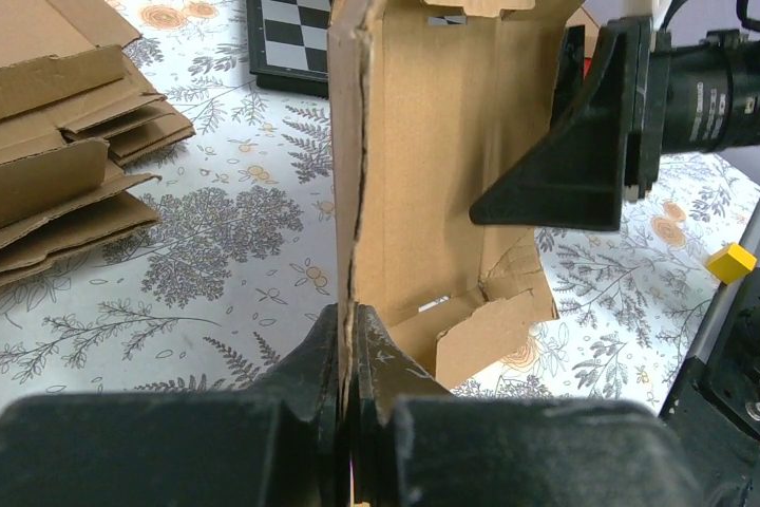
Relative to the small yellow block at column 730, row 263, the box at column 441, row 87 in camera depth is closer.
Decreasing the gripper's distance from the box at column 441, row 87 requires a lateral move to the right.
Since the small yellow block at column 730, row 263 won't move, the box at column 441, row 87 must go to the right in the image to meet it.
